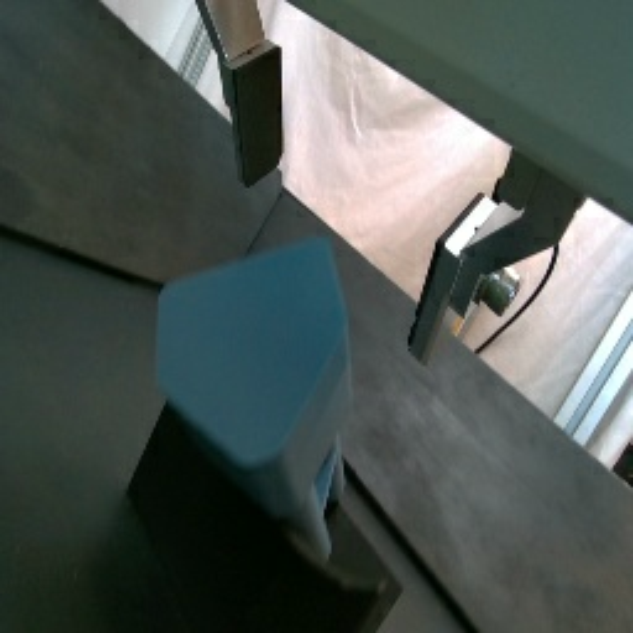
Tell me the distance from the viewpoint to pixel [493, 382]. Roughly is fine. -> Looks like 440 millimeters.
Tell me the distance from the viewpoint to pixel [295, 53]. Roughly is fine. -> Looks like 834 millimeters.
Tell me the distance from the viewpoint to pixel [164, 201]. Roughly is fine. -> Looks like 431 millimeters.
